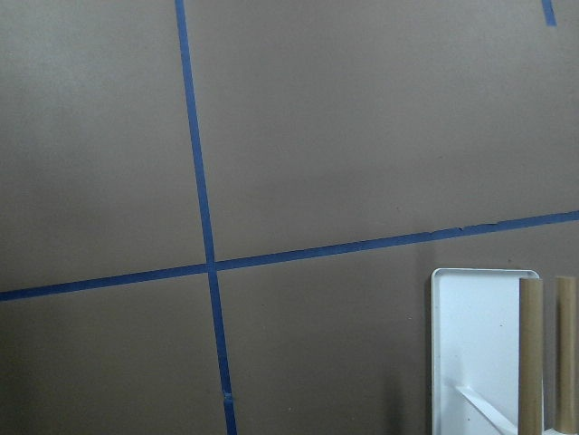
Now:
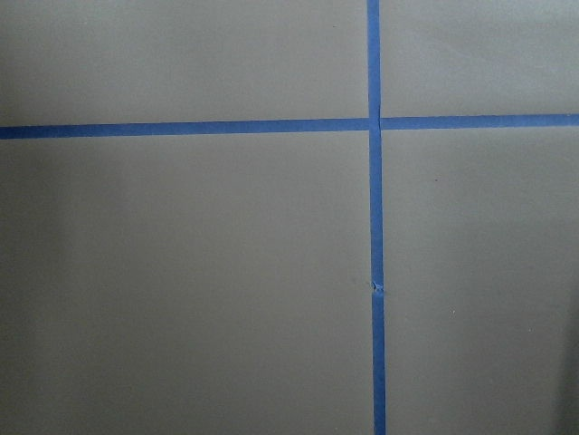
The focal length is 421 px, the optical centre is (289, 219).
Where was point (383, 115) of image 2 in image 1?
[216, 260]
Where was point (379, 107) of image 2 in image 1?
[213, 254]
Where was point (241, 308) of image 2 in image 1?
[123, 422]
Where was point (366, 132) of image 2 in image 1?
[206, 274]
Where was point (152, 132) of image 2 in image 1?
[49, 293]
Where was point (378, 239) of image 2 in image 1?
[223, 356]
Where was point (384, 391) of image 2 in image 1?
out of view
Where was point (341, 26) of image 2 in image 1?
[179, 199]
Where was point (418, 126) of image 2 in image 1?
[244, 265]
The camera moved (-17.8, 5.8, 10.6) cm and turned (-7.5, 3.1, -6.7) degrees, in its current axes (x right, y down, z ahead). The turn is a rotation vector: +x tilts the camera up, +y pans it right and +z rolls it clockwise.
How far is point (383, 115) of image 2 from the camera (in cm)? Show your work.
In image 1: (216, 260)
Lens distortion: small
Without the rotation = (216, 260) rotated by (7.5, -3.1, 6.7) degrees = (191, 195)
Shift in x = 191 - 383 = -192 px
Pixels from centre = 191 - 289 = -98 px
Depth = (focal length * move right - pixels from centre * move ahead) / shift = (421 * (-17.8) - (-98) * 10.6) / (-192) = (-7493.8 - (-1038.8)) / (-192) = -6455 / (-192) = 33.6 cm
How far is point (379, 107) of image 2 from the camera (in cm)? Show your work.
In image 1: (213, 254)
Lens distortion: small
Without the rotation = (213, 254) rotated by (7.5, -3.1, 6.7) degrees = (189, 188)
Shift in x = 189 - 379 = -190 px
Pixels from centre = 189 - 289 = -100 px
Depth = (focal length * move right - pixels from centre * move ahead) / shift = (421 * (-17.8) - (-100) * 10.6) / (-190) = (-7493.8 - (-1060)) / (-190) = -6433.8 / (-190) = 33.9 cm
